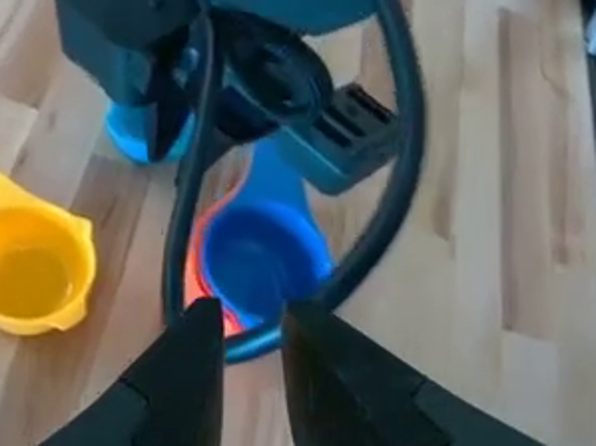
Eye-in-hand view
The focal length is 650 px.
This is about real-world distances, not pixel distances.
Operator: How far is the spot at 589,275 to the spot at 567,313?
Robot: 4.6 cm
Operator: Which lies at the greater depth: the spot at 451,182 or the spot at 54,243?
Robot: The spot at 451,182.
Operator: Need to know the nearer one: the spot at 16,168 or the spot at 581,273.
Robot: The spot at 16,168 is the nearer one.
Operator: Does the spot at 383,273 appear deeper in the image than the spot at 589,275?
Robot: nope
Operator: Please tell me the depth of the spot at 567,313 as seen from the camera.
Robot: It's roughly 51.3 cm from the lens.
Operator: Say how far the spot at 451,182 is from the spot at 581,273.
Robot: Just about 12.1 cm.
